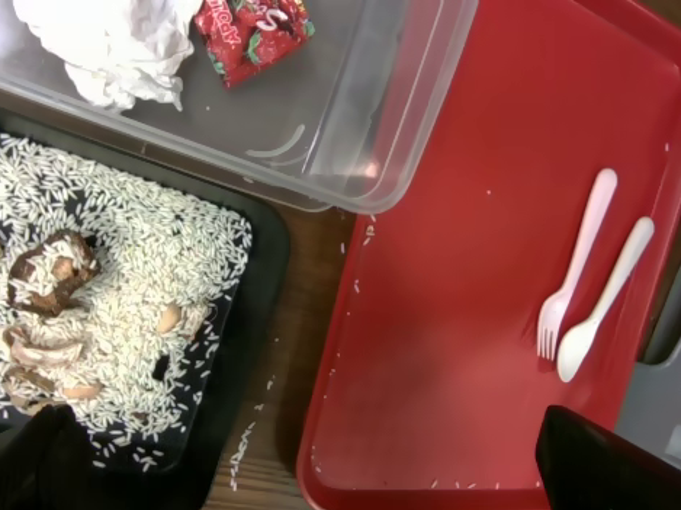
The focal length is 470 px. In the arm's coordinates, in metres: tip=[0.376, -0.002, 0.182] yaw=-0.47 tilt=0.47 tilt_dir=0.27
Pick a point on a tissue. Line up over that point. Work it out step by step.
Tissue: pixel (116, 53)
Spot straight below the gripper: (195, 275)
Gap right in the image ≈ -0.037 m
Gap up in the image ≈ 0.110 m
Image right, in the arm's axes = (cos(yaw), sin(yaw)) = (cos(-0.47), sin(-0.47)) = (0.892, -0.453)
Image up, in the arm's axes = (-sin(yaw), cos(yaw)) = (0.453, 0.892)
Move = gap right × image right + gap up × image up = -0.037 × (0.892, -0.453) + 0.110 × (0.453, 0.892) = (0.017, 0.115) m
Target = tip + move = (0.376, -0.002) + (0.017, 0.115) = (0.393, 0.113) m
Distance to move = √(0.017² + 0.115²) = 0.116 m
Already lined up (within 0.02 m)? 0.116 ≥ 0.02, so no
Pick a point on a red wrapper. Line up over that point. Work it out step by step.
Red wrapper: pixel (251, 22)
Spot straight below the gripper: (195, 275)
Gap right in the image ≈ 0.028 m
Gap up in the image ≈ 0.133 m
Image right, in the arm's axes = (cos(yaw), sin(yaw)) = (cos(-0.47), sin(-0.47)) = (0.892, -0.453)
Image up, in the arm's axes = (-sin(yaw), cos(yaw)) = (0.453, 0.892)
Move = gap right × image right + gap up × image up = 0.028 × (0.892, -0.453) + 0.133 × (0.453, 0.892) = (0.085, 0.106) m
Target = tip + move = (0.376, -0.002) + (0.085, 0.106) = (0.461, 0.104) m
Distance to move = √(0.085² + 0.106²) = 0.136 m
Already lined up (within 0.02 m)? 0.136 ≥ 0.02, so no
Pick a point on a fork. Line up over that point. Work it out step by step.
Fork: pixel (574, 276)
Spot straight below the gripper: (195, 275)
Gap right in the image ≈ 0.293 m
Gap up in the image ≈ -0.015 m
Image right, in the arm's axes = (cos(yaw), sin(yaw)) = (cos(-0.47), sin(-0.47)) = (0.892, -0.453)
Image up, in the arm's axes = (-sin(yaw), cos(yaw)) = (0.453, 0.892)
Move = gap right × image right + gap up × image up = 0.293 × (0.892, -0.453) + (-0.015) × (0.453, 0.892) = (0.255, -0.146) m
Target = tip + move = (0.376, -0.002) + (0.255, -0.146) = (0.631, -0.148) m
Distance to move = √(0.255² + (-0.146)²) = 0.294 m
Already lined up (within 0.02 m)? 0.294 ≥ 0.02, so no
